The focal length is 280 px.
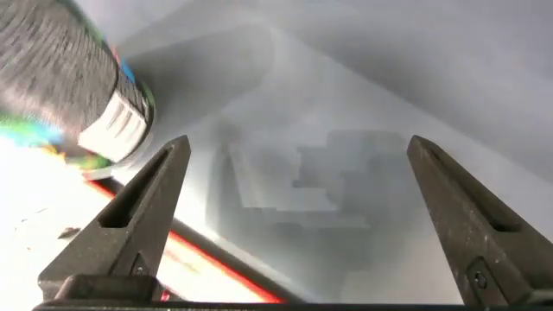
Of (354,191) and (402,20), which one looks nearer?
(354,191)

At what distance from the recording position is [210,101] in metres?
0.18

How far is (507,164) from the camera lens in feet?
0.61

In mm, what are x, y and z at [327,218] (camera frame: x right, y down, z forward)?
(29, 36, 165)

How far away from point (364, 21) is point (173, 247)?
19.9 centimetres

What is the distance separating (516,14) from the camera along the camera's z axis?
223mm

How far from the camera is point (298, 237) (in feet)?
0.52

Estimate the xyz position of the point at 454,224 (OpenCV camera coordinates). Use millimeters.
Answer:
(57, 22, 92)

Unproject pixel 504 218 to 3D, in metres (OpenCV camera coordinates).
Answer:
(0.064, 0.017, 0.081)

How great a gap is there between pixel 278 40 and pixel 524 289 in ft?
0.60

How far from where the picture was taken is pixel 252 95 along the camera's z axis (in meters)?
0.18

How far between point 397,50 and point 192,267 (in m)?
0.20

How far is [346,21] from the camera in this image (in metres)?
0.21

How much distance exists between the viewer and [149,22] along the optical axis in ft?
0.64

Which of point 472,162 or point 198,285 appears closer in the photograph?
point 198,285

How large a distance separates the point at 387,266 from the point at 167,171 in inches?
5.10

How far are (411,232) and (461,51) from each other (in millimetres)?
141

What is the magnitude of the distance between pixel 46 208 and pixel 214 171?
0.320 feet

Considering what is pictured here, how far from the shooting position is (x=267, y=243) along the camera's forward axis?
15.7cm

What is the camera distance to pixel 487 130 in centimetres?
19.2
